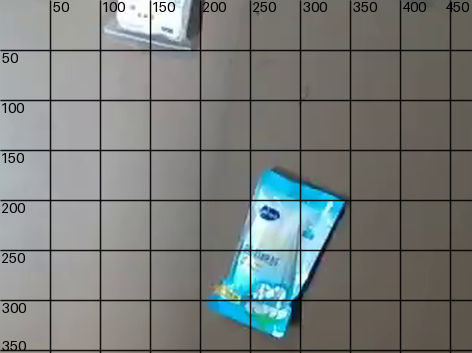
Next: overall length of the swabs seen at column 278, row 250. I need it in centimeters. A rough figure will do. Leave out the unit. 18
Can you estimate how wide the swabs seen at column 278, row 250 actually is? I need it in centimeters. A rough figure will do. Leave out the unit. 9
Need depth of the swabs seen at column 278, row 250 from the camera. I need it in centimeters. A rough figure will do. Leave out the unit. 64
